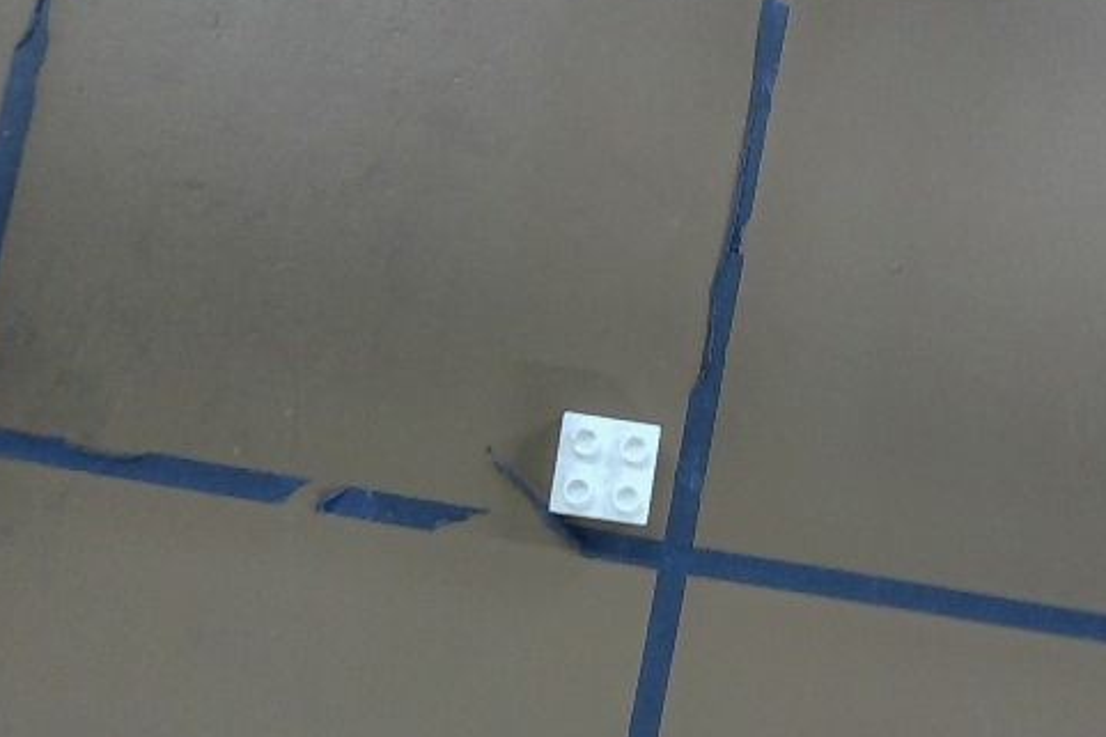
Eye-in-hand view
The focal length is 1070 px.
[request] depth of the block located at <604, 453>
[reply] 33.4 cm.
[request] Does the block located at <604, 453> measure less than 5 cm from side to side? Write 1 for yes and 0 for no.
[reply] 1
